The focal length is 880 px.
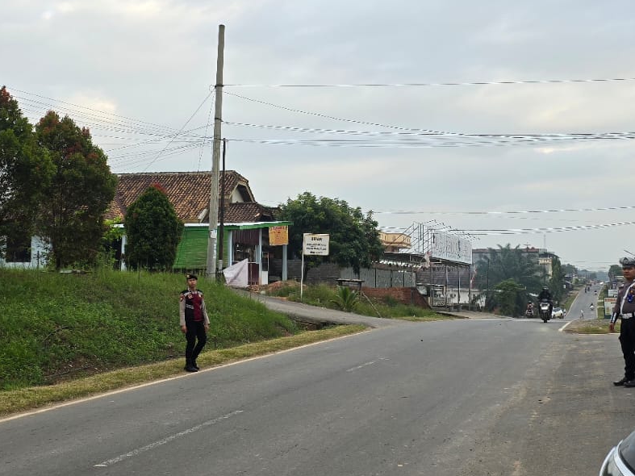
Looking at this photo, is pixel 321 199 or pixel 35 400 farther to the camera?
pixel 321 199

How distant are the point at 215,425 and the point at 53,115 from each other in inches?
591

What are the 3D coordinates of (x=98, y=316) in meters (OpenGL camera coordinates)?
(-4.48, -1.61, -17.88)

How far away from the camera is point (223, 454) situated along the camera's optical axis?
7.79 metres

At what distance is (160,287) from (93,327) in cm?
604

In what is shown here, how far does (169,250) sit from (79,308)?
10.7m

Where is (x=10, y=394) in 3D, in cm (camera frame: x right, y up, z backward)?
(-416, -212, -1179)

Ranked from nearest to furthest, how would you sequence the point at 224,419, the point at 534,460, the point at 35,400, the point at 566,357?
the point at 534,460
the point at 224,419
the point at 35,400
the point at 566,357

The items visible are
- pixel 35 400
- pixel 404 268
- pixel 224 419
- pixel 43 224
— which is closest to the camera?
pixel 224 419

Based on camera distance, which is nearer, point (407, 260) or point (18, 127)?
point (18, 127)

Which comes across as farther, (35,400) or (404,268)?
(404,268)

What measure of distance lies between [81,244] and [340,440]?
1475 centimetres

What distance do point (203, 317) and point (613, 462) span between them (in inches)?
506

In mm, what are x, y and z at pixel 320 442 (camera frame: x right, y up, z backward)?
(29, -1933, -8269)

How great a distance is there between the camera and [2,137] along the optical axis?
16904 mm

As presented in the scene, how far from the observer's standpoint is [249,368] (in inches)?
602

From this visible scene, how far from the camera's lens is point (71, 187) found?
21.3 meters

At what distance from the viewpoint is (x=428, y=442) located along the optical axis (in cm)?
822

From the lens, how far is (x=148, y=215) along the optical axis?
92.1ft

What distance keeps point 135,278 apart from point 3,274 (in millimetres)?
5382

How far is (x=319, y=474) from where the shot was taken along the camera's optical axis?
696cm

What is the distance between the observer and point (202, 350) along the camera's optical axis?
18.5m

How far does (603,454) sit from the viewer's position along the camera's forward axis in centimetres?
754
